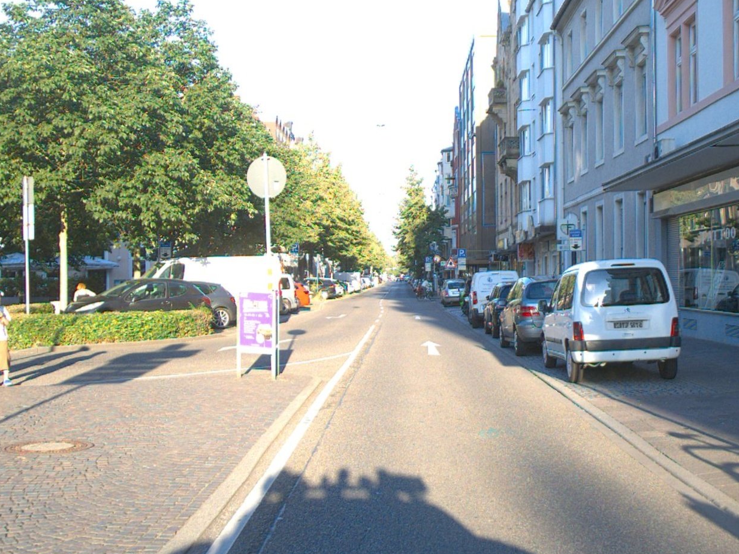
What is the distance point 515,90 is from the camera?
57527mm

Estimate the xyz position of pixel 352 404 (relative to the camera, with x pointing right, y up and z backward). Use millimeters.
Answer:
(-208, -1544, -12321)

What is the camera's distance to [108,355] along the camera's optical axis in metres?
20.2

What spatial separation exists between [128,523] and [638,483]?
387 centimetres

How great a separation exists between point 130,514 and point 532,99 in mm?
44556

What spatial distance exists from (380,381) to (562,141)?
2781 centimetres

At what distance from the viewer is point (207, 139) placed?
3595 centimetres

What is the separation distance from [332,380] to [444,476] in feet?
23.8

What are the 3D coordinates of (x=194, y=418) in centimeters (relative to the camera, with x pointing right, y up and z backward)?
(-189, -147, -1063)

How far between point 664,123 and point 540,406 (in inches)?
596

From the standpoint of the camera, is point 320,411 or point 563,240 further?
point 563,240

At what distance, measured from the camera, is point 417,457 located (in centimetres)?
860

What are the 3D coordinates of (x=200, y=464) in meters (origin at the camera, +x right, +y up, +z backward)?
(-1.39, -1.48, -8.11)

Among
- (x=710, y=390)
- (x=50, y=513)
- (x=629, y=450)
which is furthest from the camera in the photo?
(x=710, y=390)

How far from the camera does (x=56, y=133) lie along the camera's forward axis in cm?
2967

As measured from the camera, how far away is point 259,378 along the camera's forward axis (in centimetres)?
1474

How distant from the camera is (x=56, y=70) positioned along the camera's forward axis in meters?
25.0

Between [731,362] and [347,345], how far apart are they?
10081 millimetres

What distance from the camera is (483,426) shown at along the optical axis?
10449 millimetres

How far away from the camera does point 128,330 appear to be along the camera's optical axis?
2303 centimetres

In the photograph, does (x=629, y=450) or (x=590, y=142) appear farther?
(x=590, y=142)

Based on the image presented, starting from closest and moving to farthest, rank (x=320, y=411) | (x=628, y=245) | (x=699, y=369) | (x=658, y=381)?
(x=320, y=411), (x=658, y=381), (x=699, y=369), (x=628, y=245)

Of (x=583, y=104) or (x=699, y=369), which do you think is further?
(x=583, y=104)
